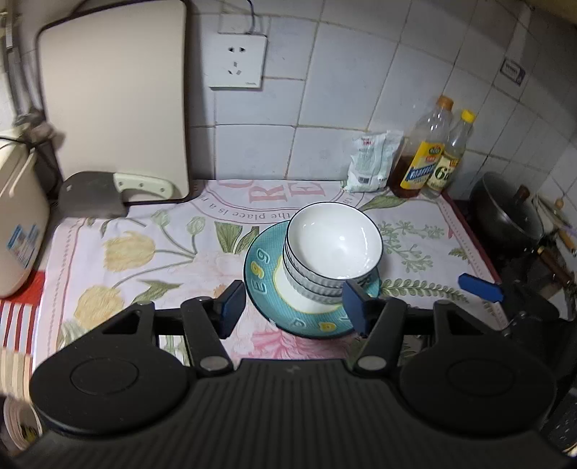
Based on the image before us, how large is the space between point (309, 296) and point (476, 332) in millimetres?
265

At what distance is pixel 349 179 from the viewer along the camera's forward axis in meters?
0.559

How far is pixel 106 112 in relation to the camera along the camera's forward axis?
32.6 centimetres

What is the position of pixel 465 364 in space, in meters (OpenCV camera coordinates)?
(0.045, 0.037, 0.052)

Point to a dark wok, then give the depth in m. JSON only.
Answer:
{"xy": [505, 216], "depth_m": 0.489}

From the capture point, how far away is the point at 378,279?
1.230 feet

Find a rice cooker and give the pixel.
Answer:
(18, 223)

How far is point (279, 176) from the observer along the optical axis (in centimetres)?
56.3

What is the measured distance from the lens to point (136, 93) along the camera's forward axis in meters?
0.325

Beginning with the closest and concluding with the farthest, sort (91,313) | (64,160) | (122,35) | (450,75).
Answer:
(122,35), (91,313), (64,160), (450,75)

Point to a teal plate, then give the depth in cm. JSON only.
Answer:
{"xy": [261, 260], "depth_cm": 39.1}

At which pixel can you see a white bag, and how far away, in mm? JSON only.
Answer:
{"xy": [371, 162], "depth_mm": 528}

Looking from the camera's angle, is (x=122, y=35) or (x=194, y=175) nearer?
(x=122, y=35)

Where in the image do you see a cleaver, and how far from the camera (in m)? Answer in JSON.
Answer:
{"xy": [104, 195], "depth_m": 0.399}

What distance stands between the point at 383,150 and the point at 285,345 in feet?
1.380

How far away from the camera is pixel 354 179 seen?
550 millimetres

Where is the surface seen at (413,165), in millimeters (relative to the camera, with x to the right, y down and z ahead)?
(265, -124, 534)

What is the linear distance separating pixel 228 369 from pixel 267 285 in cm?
31.5

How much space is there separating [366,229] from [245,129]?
283 millimetres

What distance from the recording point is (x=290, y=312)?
348mm

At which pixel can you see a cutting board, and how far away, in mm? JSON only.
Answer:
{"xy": [115, 108], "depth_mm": 328}

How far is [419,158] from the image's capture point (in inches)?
20.27

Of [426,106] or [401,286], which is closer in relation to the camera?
[401,286]
